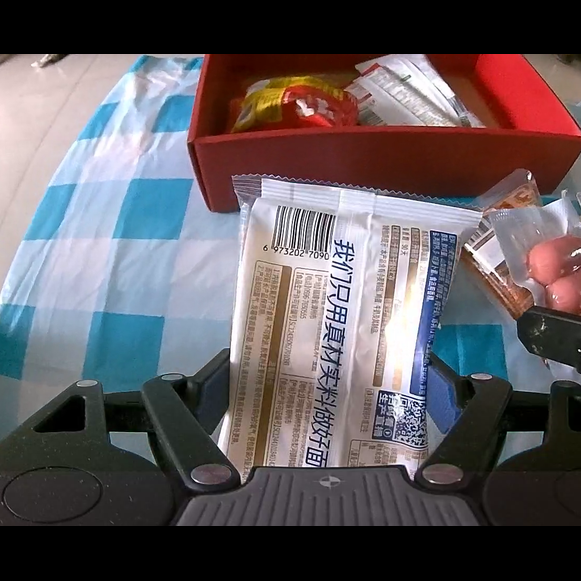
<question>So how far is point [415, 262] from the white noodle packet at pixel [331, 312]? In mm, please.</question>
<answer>Roughly 34 millimetres in a straight line.</answer>
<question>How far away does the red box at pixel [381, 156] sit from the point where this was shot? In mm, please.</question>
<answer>It's about 222 millimetres away.</answer>
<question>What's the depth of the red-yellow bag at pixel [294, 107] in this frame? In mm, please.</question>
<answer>It's roughly 231 millimetres from the lens.</answer>
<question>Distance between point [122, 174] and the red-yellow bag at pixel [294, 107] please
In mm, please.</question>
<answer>Just about 147 millimetres.</answer>
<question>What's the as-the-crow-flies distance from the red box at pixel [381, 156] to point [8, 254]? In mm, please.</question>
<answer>Close to 678 millimetres.</answer>
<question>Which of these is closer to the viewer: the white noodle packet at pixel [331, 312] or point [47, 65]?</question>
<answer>That would be the white noodle packet at pixel [331, 312].</answer>
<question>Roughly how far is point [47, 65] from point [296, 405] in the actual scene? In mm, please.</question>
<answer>1198 millimetres</answer>
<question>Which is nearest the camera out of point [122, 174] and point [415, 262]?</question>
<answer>That would be point [415, 262].</answer>
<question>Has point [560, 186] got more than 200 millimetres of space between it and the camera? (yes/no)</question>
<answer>yes</answer>
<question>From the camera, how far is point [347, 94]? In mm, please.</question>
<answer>Close to 262 millimetres.</answer>
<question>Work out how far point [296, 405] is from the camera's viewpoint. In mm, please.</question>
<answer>Point [296, 405] sits about 130 millimetres away.</answer>
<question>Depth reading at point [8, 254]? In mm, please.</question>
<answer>Close to 579 millimetres.</answer>
